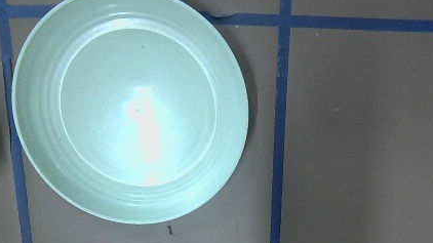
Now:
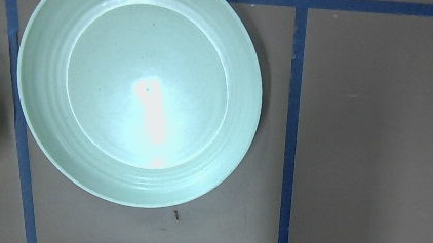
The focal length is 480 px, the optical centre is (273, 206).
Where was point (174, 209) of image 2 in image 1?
[168, 224]
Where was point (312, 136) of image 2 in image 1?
[299, 150]
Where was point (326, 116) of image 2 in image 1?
[312, 129]
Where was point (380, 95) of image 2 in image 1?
[362, 108]
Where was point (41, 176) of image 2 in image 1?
[37, 197]
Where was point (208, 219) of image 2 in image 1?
[201, 233]
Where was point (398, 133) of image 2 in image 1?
[382, 144]
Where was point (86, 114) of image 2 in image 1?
[79, 135]
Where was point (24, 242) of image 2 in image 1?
out of view
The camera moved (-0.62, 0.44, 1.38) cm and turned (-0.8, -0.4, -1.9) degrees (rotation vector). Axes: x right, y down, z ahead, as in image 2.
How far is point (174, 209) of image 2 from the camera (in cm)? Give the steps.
Same point in image 1: (168, 224)
Lens distortion: small
Without the rotation = (168, 224) rotated by (0.8, 0.4, 1.9) degrees = (171, 214)
Shift in y = 214 - 209 = 5 px, too small to triangulate
Depth ≈ 44.6 cm
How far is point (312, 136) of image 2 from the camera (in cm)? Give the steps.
Same point in image 1: (299, 150)
Lens distortion: small
Without the rotation = (299, 150) rotated by (0.8, 0.4, 1.9) degrees = (304, 144)
Shift in x = 304 - 312 = -8 px, too small to triangulate
Depth ≈ 42.8 cm
